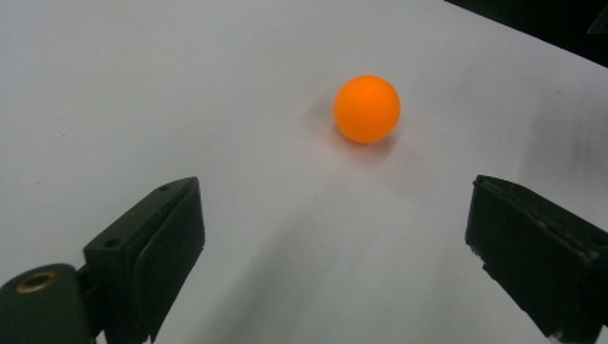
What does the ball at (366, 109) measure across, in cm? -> roughly 3.8 cm
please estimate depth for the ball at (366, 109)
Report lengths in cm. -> Roughly 17.2 cm from the viewpoint.
